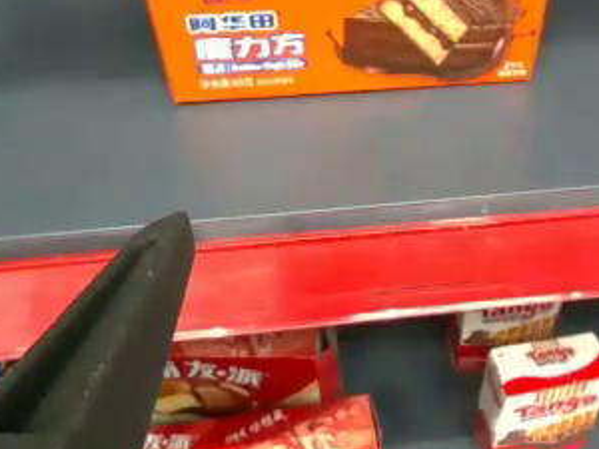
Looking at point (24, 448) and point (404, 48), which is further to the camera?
point (404, 48)

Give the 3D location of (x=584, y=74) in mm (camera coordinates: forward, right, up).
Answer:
(319, 145, 77)

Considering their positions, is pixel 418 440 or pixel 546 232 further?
pixel 418 440

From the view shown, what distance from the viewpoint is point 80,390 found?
85 mm

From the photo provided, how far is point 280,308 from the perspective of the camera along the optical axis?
273 millimetres

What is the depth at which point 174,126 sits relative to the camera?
317 mm

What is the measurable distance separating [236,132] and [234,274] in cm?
7.4

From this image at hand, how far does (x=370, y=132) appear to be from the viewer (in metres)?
0.298

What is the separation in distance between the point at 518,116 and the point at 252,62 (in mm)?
125

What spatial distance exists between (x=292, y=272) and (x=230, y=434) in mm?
303

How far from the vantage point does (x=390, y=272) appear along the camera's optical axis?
26.7 cm

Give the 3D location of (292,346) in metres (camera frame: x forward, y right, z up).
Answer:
(0.573, -0.004, -0.107)

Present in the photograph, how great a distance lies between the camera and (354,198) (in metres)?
0.267

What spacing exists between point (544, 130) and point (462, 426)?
406mm

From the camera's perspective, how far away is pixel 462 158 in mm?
279

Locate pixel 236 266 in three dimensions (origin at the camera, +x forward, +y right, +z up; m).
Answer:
(0.267, -0.024, -0.017)

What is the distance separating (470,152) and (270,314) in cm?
11.1

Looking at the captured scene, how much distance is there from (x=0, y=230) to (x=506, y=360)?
391mm

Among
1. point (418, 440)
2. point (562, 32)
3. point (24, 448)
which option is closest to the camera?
point (24, 448)

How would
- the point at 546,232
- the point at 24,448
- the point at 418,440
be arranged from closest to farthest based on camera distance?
the point at 24,448 < the point at 546,232 < the point at 418,440

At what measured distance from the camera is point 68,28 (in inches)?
15.50

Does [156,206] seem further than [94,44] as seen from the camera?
No

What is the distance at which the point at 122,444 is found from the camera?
0.093 m
